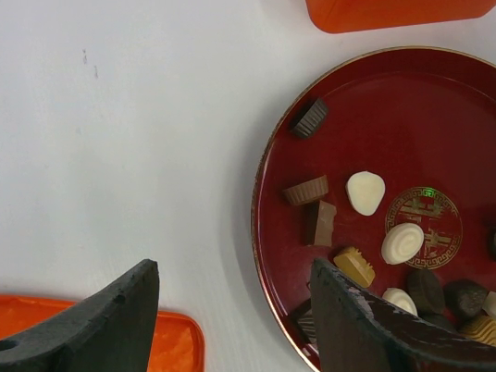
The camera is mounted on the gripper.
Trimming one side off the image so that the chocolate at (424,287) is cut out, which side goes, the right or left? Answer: right
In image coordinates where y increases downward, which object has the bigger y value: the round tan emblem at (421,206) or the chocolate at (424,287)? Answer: the chocolate
